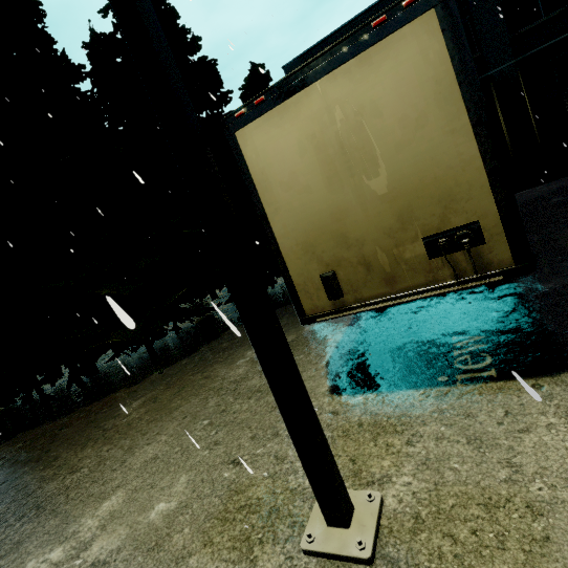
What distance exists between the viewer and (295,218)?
372cm

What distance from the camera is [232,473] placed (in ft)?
11.9

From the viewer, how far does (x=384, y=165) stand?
3212 millimetres

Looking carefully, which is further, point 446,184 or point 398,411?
point 398,411

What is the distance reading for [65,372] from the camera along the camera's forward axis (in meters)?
14.6

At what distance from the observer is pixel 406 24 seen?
2.82 meters

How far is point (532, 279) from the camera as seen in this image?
5647 mm

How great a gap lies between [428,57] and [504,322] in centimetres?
346

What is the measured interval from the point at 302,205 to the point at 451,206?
4.68ft

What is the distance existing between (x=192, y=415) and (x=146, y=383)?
3.41 m

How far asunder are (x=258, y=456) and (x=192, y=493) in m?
0.78

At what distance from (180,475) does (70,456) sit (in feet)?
9.96

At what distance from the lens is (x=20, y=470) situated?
5.86 metres

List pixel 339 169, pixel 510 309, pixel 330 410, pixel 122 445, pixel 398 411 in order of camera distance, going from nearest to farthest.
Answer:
pixel 339 169 < pixel 398 411 < pixel 330 410 < pixel 510 309 < pixel 122 445

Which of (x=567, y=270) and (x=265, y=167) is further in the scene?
(x=567, y=270)

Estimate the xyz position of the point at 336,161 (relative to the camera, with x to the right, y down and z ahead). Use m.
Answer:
(0.53, -1.23, 3.37)

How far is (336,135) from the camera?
130 inches

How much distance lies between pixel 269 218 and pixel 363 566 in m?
3.11

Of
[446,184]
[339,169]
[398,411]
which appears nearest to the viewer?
[446,184]

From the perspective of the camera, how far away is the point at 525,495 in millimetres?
2333

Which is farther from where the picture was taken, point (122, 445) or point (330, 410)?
point (122, 445)

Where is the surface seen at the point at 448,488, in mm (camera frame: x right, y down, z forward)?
(1204, 1507, 2571)

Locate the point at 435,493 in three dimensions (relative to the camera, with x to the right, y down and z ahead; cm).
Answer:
(112, 154, 258)
